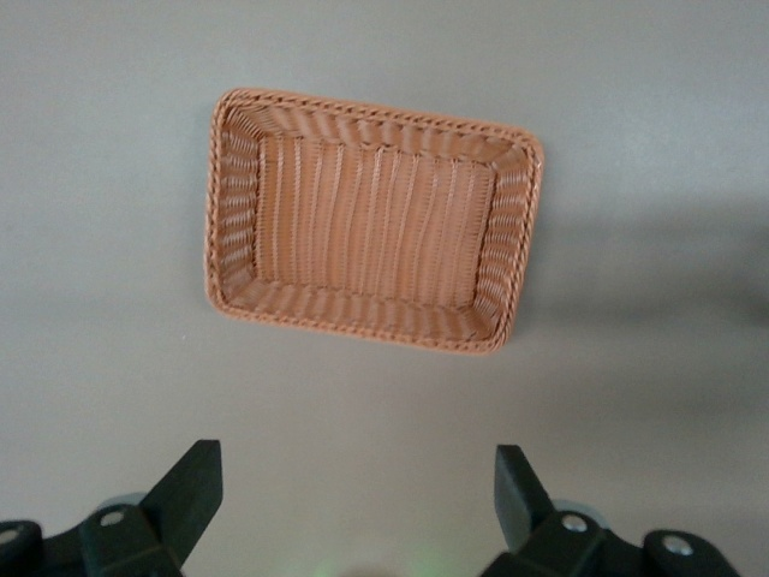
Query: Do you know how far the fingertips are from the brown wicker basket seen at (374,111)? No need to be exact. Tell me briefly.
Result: About 39 cm from the brown wicker basket seen at (374,111).
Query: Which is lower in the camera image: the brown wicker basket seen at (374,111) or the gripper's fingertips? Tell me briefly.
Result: The gripper's fingertips are lower in the camera image.
